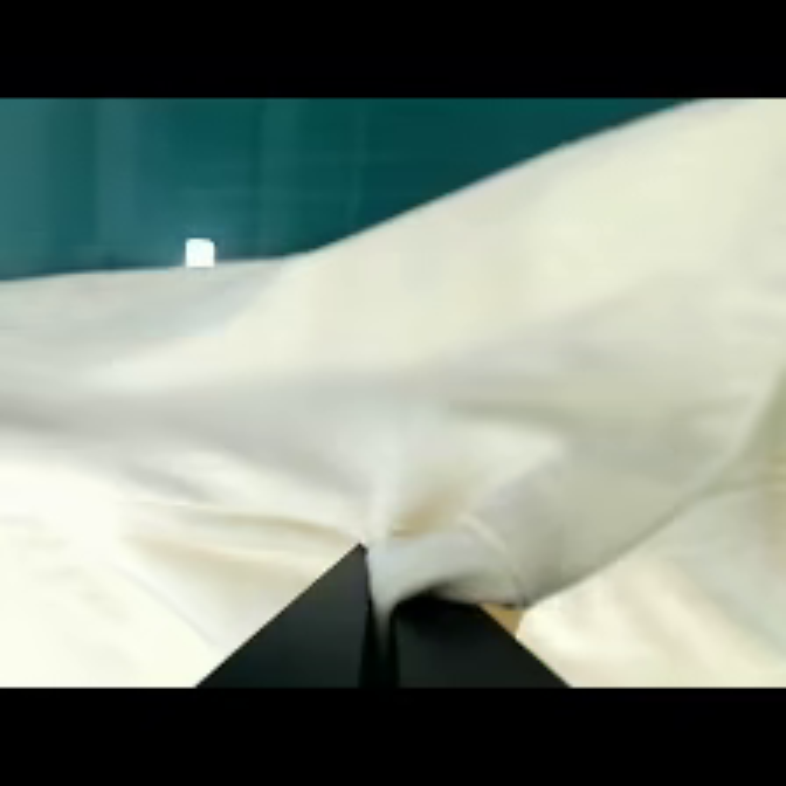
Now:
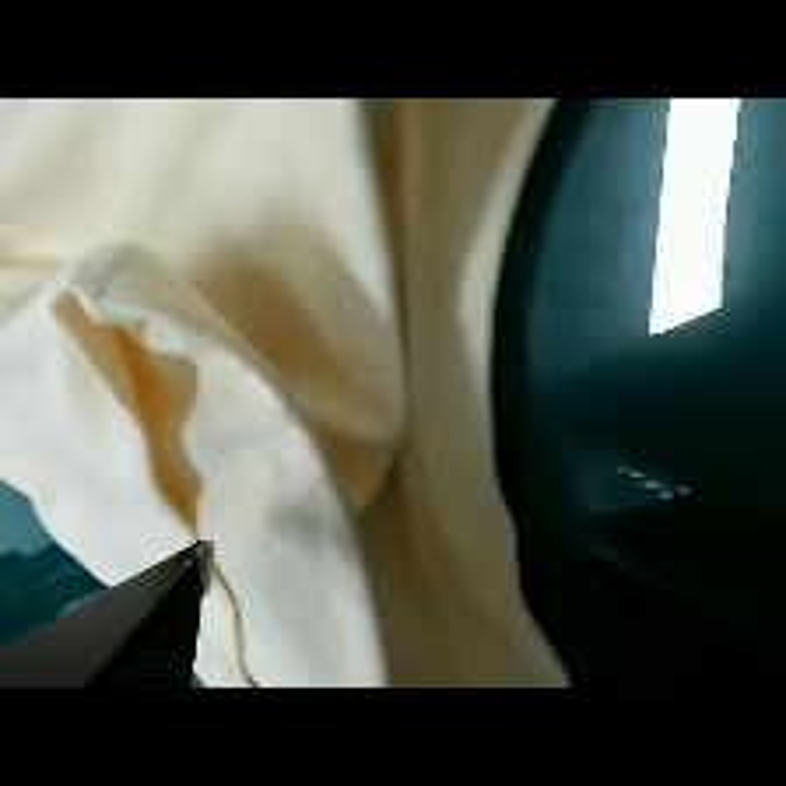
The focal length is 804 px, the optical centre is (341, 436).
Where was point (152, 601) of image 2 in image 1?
on the gripper
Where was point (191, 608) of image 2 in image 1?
on the gripper
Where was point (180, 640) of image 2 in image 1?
on the gripper
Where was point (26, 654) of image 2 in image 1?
on the gripper
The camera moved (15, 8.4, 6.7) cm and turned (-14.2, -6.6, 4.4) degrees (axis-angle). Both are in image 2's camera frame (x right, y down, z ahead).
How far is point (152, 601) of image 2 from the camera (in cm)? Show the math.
Same point in image 1: it moves with the camera, so can't triangulate
Estimated depth ≈ 12.9 cm
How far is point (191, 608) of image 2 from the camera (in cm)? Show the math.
Same point in image 1: it moves with the camera, so can't triangulate
Estimated depth ≈ 15.1 cm
